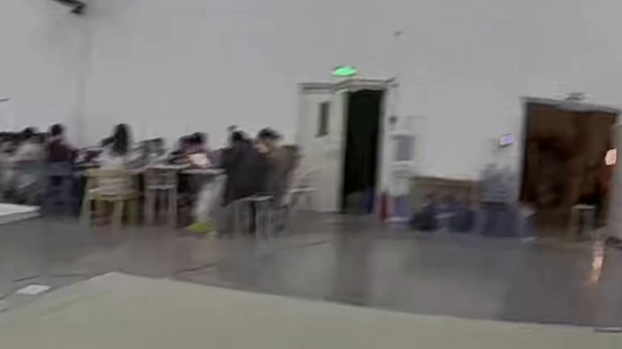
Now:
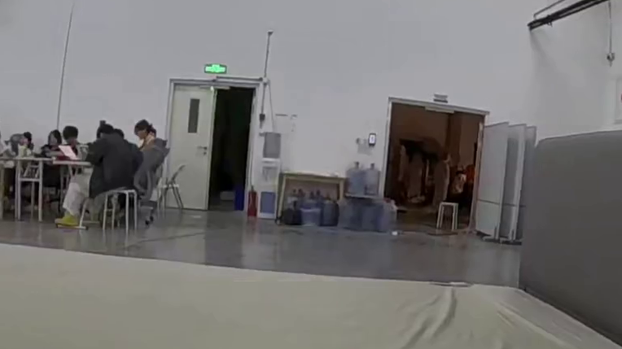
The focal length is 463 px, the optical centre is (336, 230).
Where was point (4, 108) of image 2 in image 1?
[134, 118]
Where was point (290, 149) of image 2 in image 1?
[422, 151]
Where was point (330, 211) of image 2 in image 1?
[464, 216]
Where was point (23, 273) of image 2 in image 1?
[167, 316]
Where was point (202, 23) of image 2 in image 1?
[327, 26]
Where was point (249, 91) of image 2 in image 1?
[379, 93]
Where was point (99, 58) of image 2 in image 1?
[226, 63]
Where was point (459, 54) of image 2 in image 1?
[591, 50]
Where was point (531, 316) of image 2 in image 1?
out of view
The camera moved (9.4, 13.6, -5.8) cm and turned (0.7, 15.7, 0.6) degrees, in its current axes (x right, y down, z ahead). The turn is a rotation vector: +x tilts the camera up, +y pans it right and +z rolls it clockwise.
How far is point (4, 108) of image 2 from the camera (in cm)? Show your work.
In image 1: (134, 118)
Lens distortion: too large to triangulate
Estimated depth ≈ 655.8 cm
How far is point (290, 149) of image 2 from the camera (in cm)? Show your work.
In image 1: (422, 151)
Lens distortion: small
Without the rotation = (422, 151) rotated by (-0.7, -15.7, -0.6) degrees = (293, 158)
Parallax in y = 158 - 149 = 9 px, too small to triangulate
Estimated depth ≈ 722.3 cm
